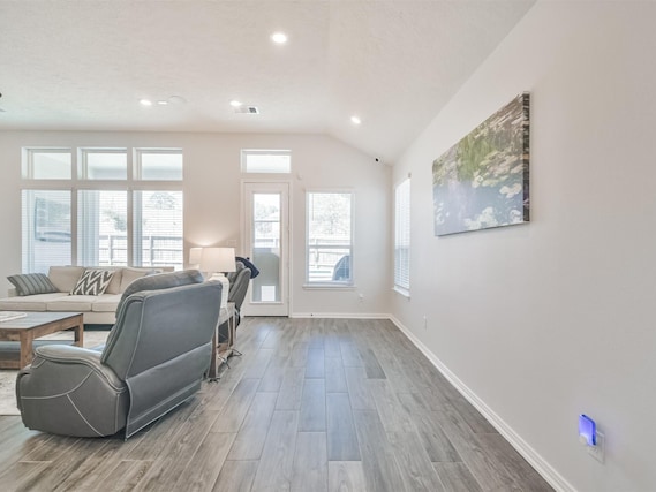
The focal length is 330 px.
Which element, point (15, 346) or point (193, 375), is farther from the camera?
point (15, 346)

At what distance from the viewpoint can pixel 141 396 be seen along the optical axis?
198cm

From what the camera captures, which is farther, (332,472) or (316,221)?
(316,221)

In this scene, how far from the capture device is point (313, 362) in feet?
11.2

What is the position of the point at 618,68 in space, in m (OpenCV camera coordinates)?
(1.13, -0.69, 1.32)

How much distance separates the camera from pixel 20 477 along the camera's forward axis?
1651mm

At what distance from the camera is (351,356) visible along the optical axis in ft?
11.8

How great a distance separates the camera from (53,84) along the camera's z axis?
386cm

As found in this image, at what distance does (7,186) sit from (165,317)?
5.73 metres

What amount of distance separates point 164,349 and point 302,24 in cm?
280

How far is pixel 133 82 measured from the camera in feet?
12.5

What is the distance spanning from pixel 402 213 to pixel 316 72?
2.31 m

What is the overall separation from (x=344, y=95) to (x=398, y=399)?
10.8 ft

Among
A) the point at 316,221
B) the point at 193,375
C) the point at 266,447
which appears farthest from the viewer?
the point at 316,221

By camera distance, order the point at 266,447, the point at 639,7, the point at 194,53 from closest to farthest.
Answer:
the point at 639,7 < the point at 266,447 < the point at 194,53

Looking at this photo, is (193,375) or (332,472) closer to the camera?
(332,472)

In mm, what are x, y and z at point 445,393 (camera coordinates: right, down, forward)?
(947, 1191, 2701)

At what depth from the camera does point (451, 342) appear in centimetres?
300

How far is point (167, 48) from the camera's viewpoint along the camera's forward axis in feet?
10.3

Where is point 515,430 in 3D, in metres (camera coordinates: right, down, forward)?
(1.11, 1.09, 1.99)

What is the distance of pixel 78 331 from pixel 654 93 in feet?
16.0

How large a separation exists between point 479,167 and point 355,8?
1.50 metres

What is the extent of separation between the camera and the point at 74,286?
495cm
